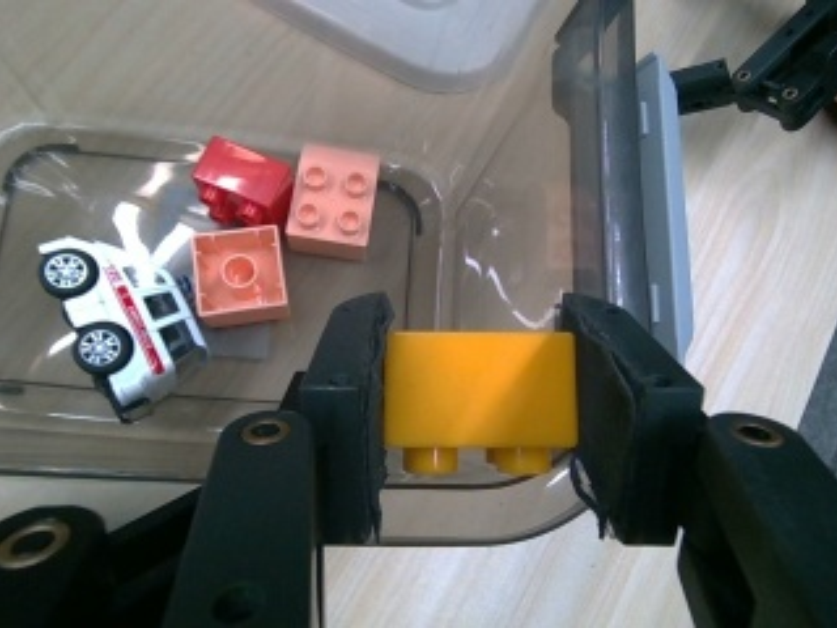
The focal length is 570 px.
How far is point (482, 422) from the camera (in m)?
0.09
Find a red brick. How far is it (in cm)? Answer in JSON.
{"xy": [241, 181], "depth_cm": 21.0}
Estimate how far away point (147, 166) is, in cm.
24.2
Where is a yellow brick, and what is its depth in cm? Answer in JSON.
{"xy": [479, 388], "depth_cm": 9.5}
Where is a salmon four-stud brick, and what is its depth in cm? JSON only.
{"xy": [336, 200], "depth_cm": 22.5}
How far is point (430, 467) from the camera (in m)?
0.09
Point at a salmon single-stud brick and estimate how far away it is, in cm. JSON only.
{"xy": [239, 273], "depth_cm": 21.2}
